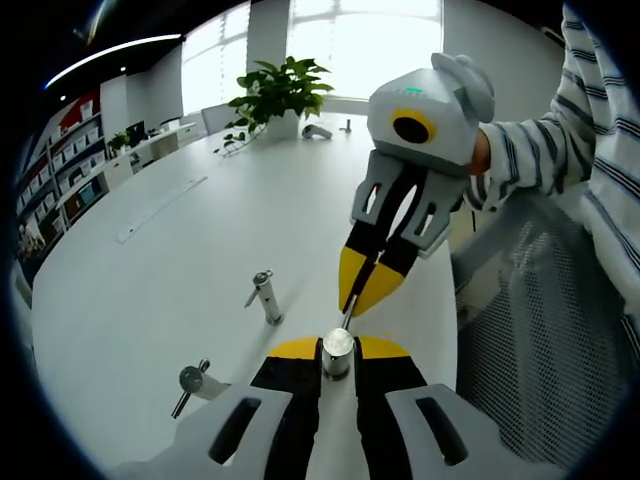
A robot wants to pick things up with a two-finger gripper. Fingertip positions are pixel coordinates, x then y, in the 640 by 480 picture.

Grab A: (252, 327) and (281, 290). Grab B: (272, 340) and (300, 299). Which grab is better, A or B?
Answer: A

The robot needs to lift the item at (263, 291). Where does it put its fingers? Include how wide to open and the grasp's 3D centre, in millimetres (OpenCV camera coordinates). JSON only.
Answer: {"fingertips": [[245, 286], [292, 318]], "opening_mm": 58, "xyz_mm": [-59, 51, 174]}

